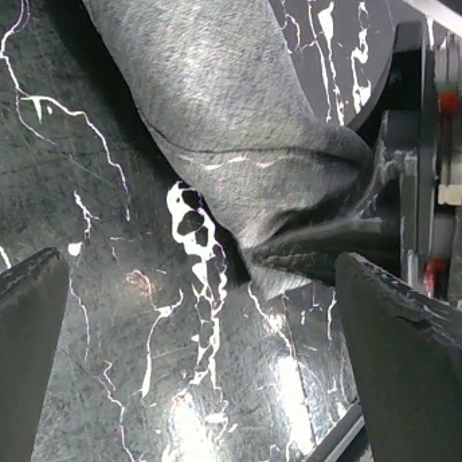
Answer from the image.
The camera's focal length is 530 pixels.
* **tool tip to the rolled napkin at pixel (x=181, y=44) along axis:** 0.08 metres
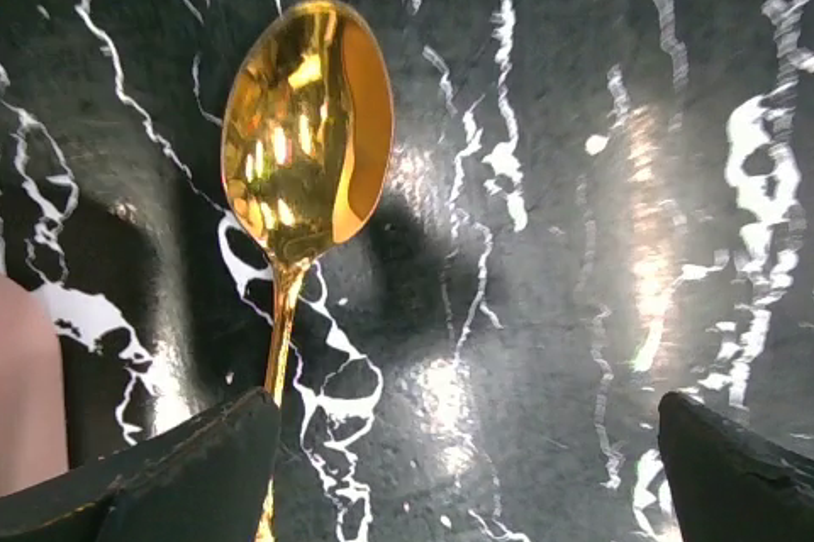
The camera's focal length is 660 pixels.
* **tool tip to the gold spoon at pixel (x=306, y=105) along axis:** 0.05 metres
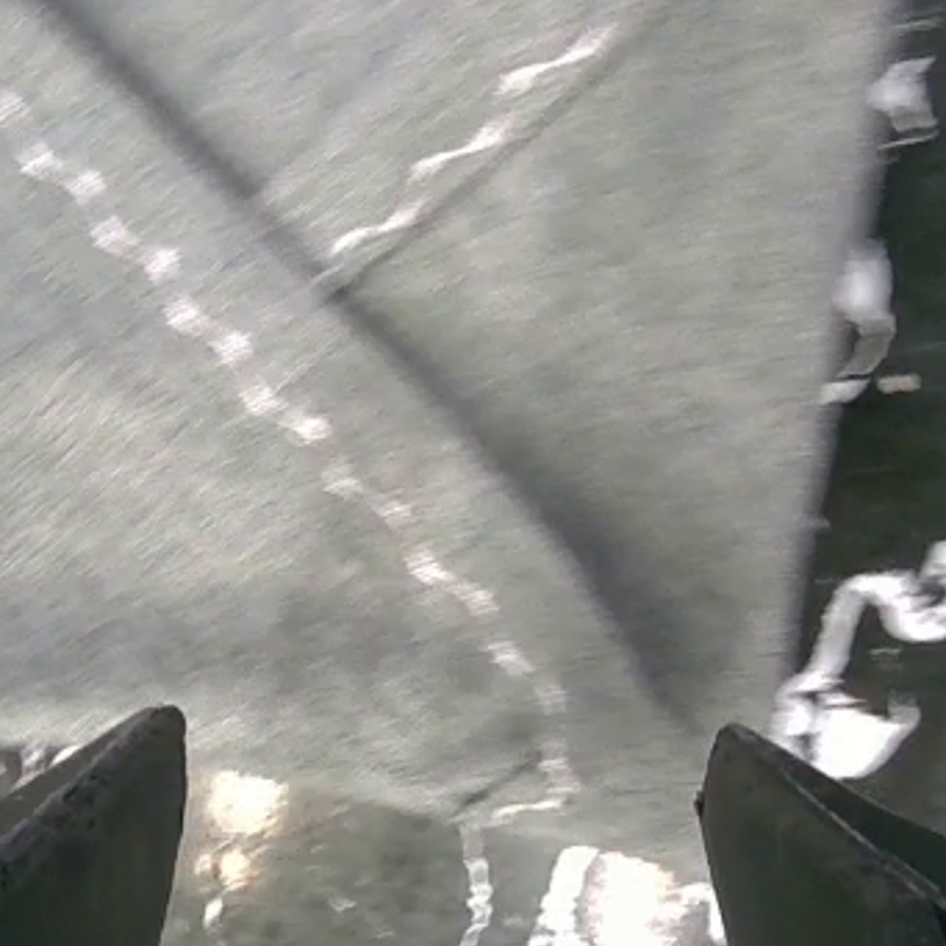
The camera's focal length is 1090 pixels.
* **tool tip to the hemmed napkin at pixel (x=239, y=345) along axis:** 0.10 metres
